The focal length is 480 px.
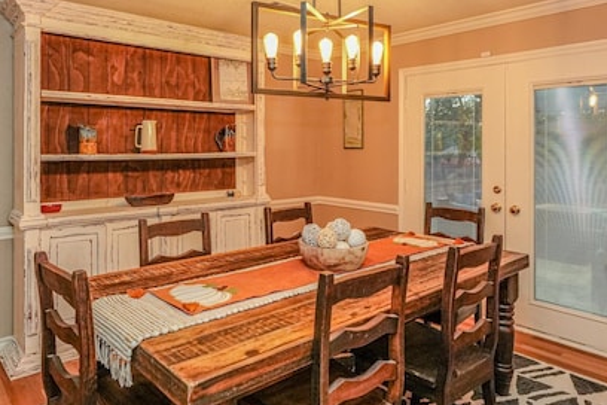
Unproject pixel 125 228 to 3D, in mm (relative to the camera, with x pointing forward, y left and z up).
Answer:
(3229, 1231, -175)

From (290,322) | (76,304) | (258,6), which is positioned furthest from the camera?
(258,6)

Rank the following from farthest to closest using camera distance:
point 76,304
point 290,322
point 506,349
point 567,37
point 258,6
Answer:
point 567,37 → point 506,349 → point 258,6 → point 290,322 → point 76,304

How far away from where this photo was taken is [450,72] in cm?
392

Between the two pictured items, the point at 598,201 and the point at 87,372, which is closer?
the point at 87,372

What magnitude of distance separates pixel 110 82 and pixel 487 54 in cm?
288

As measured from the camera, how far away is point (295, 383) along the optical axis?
183cm

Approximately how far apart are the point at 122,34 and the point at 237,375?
2.61 meters

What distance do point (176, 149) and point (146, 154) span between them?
1.41ft

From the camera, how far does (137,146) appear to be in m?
3.51

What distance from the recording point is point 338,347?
1470 mm

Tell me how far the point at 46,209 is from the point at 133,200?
0.57m

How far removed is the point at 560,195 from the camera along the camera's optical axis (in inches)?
137

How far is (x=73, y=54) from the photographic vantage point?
3.20 metres

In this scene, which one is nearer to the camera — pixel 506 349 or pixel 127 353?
pixel 127 353

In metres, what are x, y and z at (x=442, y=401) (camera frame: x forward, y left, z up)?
(1.99, -0.54, -0.78)

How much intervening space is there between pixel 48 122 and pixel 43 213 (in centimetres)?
65

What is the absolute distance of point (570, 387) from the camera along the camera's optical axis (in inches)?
115

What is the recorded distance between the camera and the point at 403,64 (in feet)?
13.9

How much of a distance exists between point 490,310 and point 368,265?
0.57m

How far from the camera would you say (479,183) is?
3869 millimetres

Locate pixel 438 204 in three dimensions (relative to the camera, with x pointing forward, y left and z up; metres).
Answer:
(4.14, -1.14, -0.01)

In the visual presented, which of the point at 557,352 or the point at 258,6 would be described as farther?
the point at 557,352
